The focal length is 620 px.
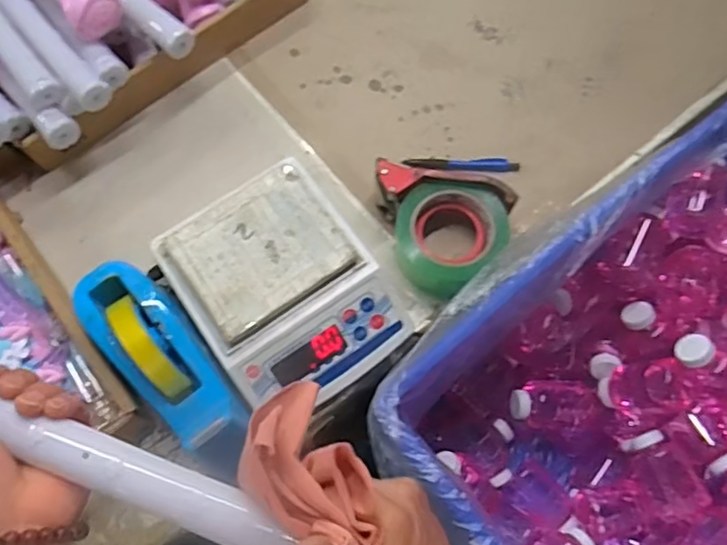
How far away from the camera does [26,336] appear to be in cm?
60.9

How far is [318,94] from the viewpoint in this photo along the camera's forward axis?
0.738 m

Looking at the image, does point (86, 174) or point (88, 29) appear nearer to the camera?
point (88, 29)

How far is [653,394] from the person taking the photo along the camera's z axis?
2.111 ft

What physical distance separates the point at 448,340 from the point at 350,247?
128 mm

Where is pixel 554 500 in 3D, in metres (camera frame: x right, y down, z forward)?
(0.218, 0.260, 0.701)

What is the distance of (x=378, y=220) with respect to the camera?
0.675 meters

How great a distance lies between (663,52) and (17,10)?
74.1 centimetres

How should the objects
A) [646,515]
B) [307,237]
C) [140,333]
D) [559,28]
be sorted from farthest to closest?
[559,28]
[646,515]
[307,237]
[140,333]

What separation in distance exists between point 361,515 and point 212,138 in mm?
539

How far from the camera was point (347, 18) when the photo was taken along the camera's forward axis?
77.9 cm

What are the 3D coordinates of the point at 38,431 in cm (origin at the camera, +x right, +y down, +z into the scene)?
(-18.0, 8.8, 34.0)

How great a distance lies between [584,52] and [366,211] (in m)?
0.349

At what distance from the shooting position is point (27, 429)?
34.0 centimetres

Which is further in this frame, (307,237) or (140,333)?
(307,237)

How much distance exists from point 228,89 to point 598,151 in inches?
17.26

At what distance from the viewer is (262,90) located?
0.734 metres

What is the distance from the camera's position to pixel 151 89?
28.21 inches

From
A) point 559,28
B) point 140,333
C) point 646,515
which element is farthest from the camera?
point 559,28

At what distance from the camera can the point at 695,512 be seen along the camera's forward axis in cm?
62.8

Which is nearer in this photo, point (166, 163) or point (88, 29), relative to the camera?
point (88, 29)

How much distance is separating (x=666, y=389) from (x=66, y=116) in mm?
678

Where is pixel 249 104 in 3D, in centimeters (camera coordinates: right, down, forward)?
(-13.4, -19.7, 72.4)
